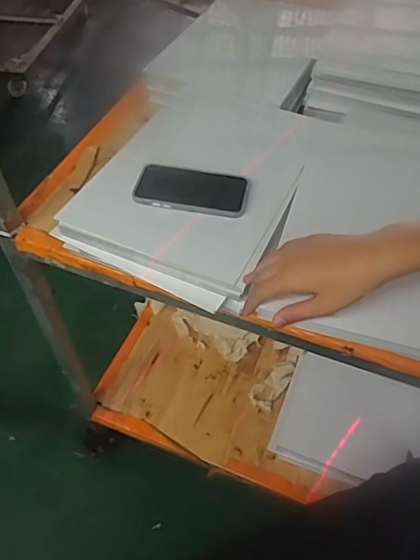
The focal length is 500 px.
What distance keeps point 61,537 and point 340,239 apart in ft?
3.357

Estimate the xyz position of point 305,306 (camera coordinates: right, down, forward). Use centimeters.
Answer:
(9.3, 2.6, 48.7)

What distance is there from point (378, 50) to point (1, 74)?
1974 mm

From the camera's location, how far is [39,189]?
2.528 feet

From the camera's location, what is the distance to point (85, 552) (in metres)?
1.138

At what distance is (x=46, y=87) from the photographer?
2.318m

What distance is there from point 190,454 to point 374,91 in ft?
2.745

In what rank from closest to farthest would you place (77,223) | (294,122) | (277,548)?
1. (77,223)
2. (294,122)
3. (277,548)

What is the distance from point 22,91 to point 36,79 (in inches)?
3.67

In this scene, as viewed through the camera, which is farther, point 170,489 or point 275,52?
point 170,489

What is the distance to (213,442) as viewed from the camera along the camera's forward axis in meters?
1.156

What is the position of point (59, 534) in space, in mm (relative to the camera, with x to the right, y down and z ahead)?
(-338, 572, 1167)

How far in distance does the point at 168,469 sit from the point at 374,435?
1.619 feet

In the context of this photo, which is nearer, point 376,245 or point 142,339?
point 376,245

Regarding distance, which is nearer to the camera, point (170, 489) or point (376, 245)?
point (376, 245)

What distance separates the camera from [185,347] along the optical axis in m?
1.311

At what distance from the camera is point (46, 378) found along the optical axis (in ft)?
4.503

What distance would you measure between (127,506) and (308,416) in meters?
0.475

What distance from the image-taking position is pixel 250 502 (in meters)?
1.141

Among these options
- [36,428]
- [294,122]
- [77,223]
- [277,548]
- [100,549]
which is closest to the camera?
[77,223]

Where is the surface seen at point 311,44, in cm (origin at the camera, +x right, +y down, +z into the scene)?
(15.7, -36.6, 76.8)

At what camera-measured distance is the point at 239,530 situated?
109.1cm

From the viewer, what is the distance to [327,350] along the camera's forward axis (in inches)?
24.72
